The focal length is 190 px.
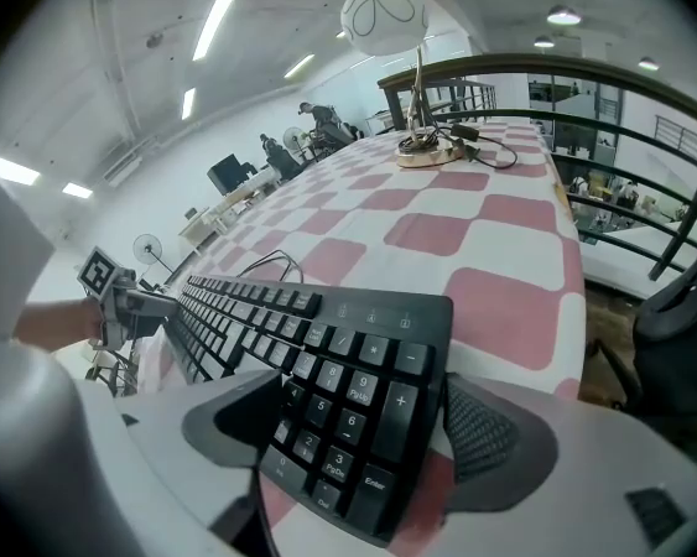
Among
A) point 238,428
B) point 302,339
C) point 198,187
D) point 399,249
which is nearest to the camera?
point 238,428

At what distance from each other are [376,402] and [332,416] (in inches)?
1.05

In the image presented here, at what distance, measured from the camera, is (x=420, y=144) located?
0.306 metres

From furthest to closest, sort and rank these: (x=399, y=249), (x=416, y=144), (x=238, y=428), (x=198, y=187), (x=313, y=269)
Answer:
(x=198, y=187) > (x=416, y=144) > (x=313, y=269) > (x=399, y=249) > (x=238, y=428)

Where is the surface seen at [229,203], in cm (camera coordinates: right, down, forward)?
(-177.7, -111.4, 246.7)

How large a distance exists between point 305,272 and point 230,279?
0.085m

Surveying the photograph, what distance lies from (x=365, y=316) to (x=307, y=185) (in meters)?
0.523

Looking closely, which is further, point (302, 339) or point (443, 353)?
point (302, 339)

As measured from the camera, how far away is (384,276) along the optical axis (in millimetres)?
169

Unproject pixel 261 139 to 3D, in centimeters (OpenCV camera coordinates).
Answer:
(-256.5, -403.6, 452.0)

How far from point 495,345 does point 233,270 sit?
38.4 cm

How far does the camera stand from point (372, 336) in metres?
0.102

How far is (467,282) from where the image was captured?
12.9cm

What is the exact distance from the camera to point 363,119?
428.5 cm

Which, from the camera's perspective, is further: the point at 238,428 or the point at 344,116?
the point at 344,116

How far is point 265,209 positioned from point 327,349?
1.760 feet

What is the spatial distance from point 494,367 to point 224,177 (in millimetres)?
3483

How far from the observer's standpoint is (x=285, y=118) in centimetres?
472.3

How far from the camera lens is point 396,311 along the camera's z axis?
0.351 feet

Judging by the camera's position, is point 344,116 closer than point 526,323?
No

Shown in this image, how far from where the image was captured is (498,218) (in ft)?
0.519

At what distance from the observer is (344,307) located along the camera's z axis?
0.396ft

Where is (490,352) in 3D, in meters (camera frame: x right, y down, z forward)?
(0.087, 0.045, 0.092)
